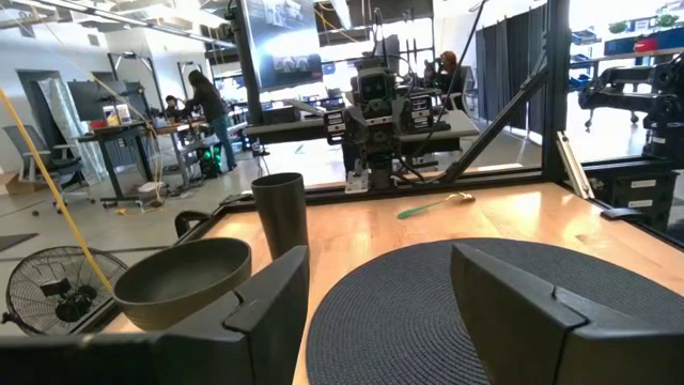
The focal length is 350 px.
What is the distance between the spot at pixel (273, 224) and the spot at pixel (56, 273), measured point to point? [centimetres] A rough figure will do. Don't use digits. One hundred fifty-eight centimetres.
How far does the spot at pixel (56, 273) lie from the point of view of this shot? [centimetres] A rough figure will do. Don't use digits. One hundred fifty-one centimetres.
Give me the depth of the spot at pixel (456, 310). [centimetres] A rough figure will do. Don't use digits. Thirty-eight centimetres.
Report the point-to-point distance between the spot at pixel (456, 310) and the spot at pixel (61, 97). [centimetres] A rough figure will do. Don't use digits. Six hundred three centimetres.
